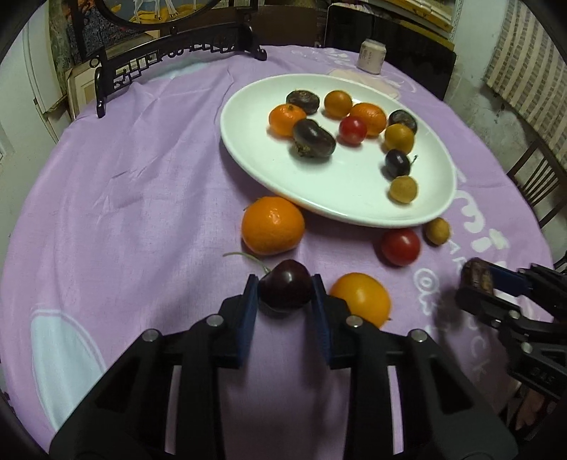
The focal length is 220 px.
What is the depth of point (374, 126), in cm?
20.7
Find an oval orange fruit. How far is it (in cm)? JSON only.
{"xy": [361, 299], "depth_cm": 10.9}
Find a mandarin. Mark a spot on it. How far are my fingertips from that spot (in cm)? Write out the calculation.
Where the fingertips would meet: pixel (282, 281), depth ≈ 13.1 cm
Mandarin: pixel (273, 226), depth ≈ 12.4 cm
Forward = object depth - fingertip depth = 12.4 - 13.1 = -0.7 cm
Right of the fingertips ≈ -0.6 cm
Down from the fingertips ≈ -3.4 cm
Distance = sqrt(forward^2 + right^2 + down^2) = sqrt((-0.7)^2 + (-0.6)^2 + (-3.4)^2) = 3.5 cm
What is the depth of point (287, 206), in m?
0.131
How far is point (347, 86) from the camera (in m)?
0.262
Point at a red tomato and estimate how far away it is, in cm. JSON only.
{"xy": [400, 246], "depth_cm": 13.4}
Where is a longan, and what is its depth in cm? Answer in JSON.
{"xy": [437, 230], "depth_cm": 15.3}
